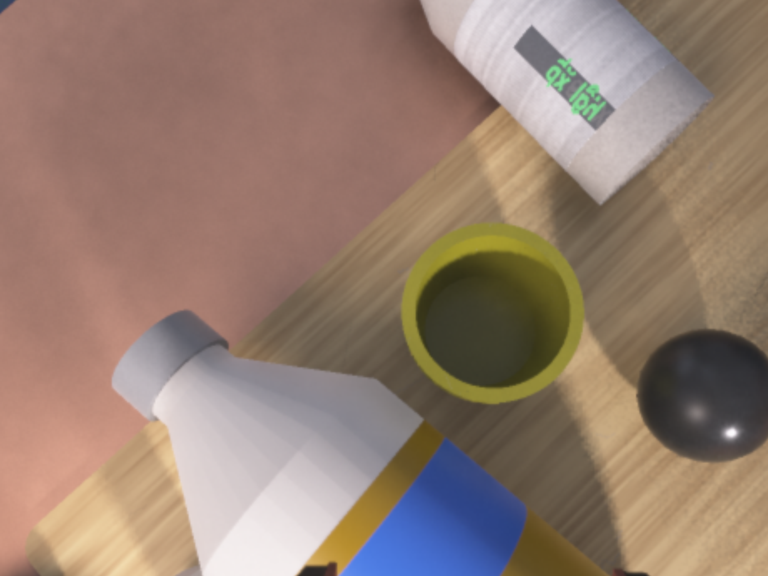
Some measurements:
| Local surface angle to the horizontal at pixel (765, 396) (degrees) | 25 |
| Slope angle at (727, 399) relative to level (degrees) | 11 |
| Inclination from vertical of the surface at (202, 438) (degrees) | 57 |
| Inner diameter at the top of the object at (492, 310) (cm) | 4.2 |
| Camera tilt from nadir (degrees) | 12 |
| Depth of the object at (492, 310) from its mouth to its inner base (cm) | 3.8 |
